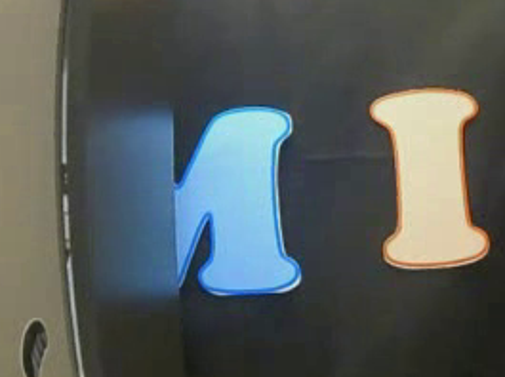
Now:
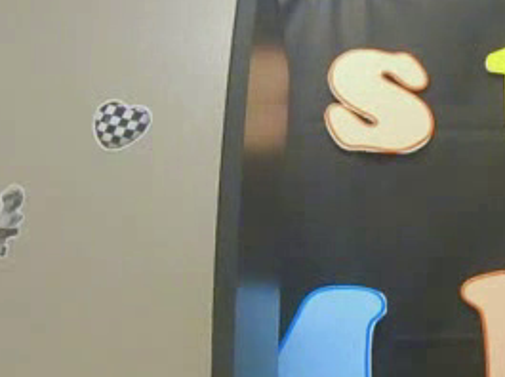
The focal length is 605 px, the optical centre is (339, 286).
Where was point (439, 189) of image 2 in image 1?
[349, 12]
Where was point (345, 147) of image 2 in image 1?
out of view
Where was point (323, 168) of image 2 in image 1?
out of view
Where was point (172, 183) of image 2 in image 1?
out of view
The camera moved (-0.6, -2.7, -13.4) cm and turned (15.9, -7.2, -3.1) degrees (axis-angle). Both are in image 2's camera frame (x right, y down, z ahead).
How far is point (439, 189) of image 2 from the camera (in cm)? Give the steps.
In image 1: (349, 12)
Lens distortion: too large to triangulate
Estimated depth ≈ 101.3 cm
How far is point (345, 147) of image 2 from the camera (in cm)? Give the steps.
In image 1: out of view, so can't triangulate
Estimated depth ≈ 104.0 cm
